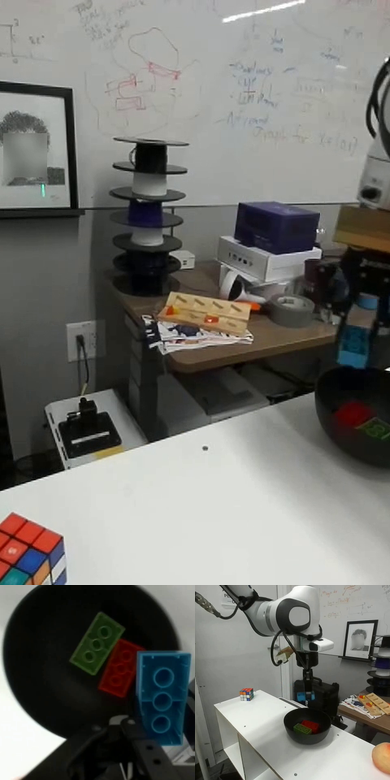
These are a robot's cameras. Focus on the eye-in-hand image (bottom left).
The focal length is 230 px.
Q1. Does the blue block at (162, 689) or the green block at (97, 644) sit farther from the camera? Reply in plain English.
A1. Of the blue block at (162, 689) and the green block at (97, 644), the one farther from the camera is the green block.

Q2. Looking at this picture, how long is the green block at (97, 644)? Reply in plain English.
A2. The overall length of the green block at (97, 644) works out to 6.5 cm.

Q3. To grasp the green block at (97, 644), what opening width is needed? Reply in plain English.
A3. The estimated width of the green block at (97, 644) is 3.4 cm.

